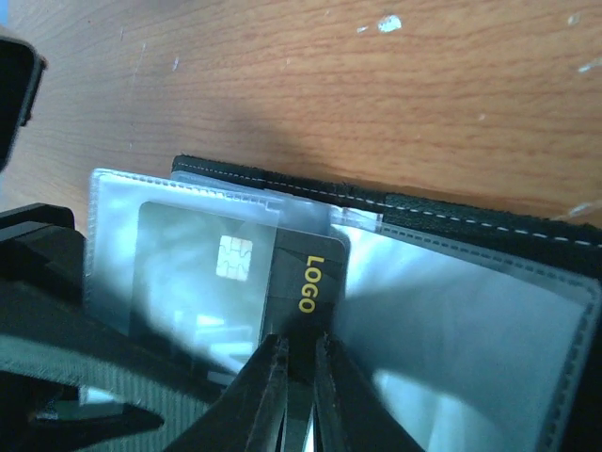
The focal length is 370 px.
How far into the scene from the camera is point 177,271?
9.5 cm

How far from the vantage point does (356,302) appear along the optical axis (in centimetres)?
8.9

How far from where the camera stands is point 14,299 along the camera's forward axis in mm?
88

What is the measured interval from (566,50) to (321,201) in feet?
0.192

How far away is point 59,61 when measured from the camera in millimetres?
276

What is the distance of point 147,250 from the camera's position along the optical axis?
0.095m

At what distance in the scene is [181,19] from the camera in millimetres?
154

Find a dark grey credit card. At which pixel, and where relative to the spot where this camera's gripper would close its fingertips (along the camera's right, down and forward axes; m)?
[310,272], offset (0.001, -0.021, -0.006)

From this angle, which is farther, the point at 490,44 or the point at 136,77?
the point at 136,77

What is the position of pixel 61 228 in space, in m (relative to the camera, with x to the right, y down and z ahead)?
(-0.081, 0.001, 0.123)

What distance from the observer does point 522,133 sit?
6.9 centimetres

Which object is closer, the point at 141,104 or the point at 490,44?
the point at 490,44

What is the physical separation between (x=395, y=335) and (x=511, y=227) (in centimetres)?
3.3

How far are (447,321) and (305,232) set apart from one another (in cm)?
3.7

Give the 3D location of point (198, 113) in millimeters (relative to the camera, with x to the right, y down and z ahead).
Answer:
(-40, -43, 144)

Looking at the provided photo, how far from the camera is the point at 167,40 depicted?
0.162 metres

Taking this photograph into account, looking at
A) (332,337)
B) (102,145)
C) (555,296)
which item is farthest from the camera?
(102,145)

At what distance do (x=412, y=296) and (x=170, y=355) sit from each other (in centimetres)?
6.5
